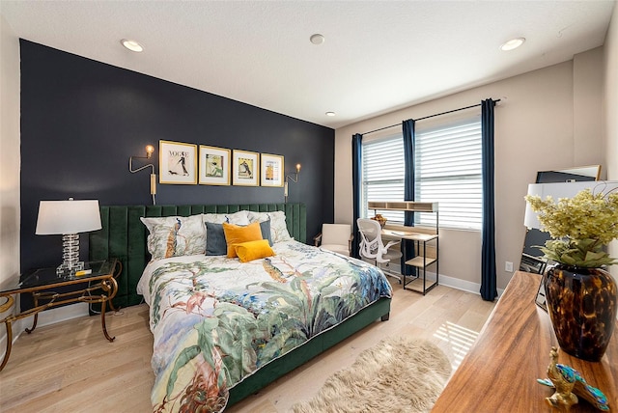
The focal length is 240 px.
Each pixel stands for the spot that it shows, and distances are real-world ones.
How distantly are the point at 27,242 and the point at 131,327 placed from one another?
1267mm

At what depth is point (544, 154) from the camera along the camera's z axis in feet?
8.72

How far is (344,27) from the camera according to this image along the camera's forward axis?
2.03 m

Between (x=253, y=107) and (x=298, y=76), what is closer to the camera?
(x=298, y=76)

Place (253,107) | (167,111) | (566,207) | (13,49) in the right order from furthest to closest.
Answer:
(253,107) > (167,111) > (13,49) > (566,207)

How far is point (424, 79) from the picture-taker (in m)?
2.90

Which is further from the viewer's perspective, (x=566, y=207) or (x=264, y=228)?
(x=264, y=228)

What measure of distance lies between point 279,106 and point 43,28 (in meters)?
2.51

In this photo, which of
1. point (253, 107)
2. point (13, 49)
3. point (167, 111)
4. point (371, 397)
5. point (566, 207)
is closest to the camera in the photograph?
point (566, 207)

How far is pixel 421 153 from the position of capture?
12.0 feet

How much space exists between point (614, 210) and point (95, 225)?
10.8 ft

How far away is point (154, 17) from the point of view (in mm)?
1932

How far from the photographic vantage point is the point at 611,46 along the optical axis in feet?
6.07

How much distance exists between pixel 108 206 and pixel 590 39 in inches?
196

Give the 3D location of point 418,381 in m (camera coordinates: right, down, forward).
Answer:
(0.77, 1.23, 1.69)

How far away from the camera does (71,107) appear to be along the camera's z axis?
8.09 ft

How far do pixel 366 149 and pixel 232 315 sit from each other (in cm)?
378

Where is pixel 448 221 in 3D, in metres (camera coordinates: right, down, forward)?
(2.00, 0.21, 3.45)

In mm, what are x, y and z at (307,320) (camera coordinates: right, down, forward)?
(-11, 835, 1753)

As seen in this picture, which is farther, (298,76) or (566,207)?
(298,76)

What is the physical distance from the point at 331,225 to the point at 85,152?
3.49 m

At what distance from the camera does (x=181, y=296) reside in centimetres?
164

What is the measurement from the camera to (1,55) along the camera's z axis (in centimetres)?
193
